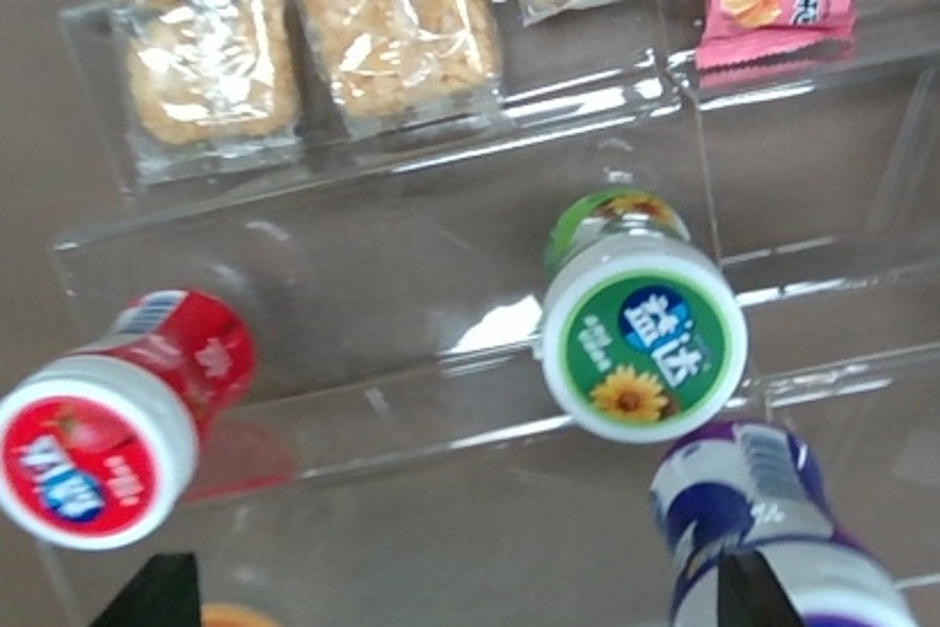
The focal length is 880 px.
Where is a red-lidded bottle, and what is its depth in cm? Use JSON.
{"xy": [99, 440], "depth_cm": 24.3}
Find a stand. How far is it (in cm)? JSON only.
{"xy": [467, 463], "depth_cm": 36.1}
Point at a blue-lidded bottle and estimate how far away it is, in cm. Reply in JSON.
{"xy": [838, 586], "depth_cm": 18.3}
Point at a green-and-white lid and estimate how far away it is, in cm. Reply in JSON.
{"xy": [643, 339], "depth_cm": 23.1}
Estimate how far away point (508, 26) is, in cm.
36.0
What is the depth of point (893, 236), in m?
0.391
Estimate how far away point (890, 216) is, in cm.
38.9
